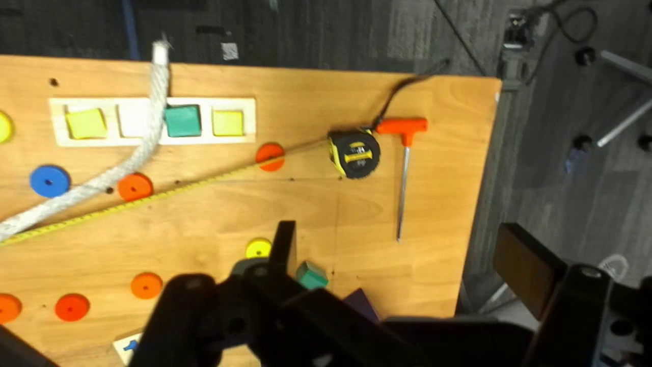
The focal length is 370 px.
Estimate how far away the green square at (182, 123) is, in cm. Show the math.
True size: about 3.4 cm
Edges: (182, 106), (183, 136)
Apparent size = sqrt((183 - 182)^2 + (136 - 106)^2) = 30 px
Depth = focal length * true size / apparent size = 370 * 3.4 / 30 = 41.9 cm
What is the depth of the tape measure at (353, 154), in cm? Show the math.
True size: about 6.5 cm
Edges: (330, 156), (380, 152)
Apparent size = sqrt((380 - 330)^2 + (156 - 152)^2) = 50 px
Depth = focal length * true size / apparent size = 370 * 6.5 / 50 = 48.1 cm
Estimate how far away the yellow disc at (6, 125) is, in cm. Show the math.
True size: about 2.8 cm
Edges: (6, 114), (6, 140)
Apparent size = 140 - 114 = 26 px
Depth = focal length * true size / apparent size = 370 * 2.8 / 26 = 39.8 cm
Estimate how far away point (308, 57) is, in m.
1.316
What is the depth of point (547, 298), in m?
0.125
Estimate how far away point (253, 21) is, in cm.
124.0
